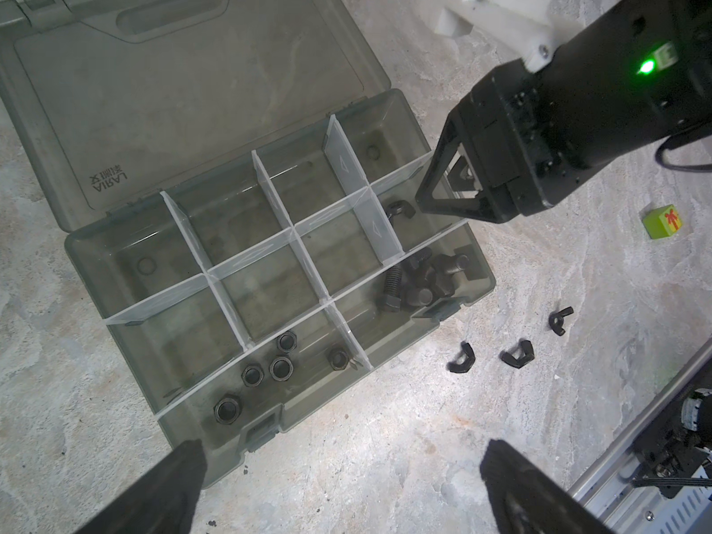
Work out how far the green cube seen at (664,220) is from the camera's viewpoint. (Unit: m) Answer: roughly 0.385m
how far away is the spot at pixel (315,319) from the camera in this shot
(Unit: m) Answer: roughly 0.282m
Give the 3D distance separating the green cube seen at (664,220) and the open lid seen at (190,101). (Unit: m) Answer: roughly 0.556m
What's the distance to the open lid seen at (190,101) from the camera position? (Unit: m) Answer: roughly 0.280m
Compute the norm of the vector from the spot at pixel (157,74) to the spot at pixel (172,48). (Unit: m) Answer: roughly 0.029m
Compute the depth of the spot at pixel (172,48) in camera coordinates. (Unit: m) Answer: roughly 0.283m
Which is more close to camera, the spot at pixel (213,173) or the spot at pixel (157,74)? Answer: the spot at pixel (213,173)
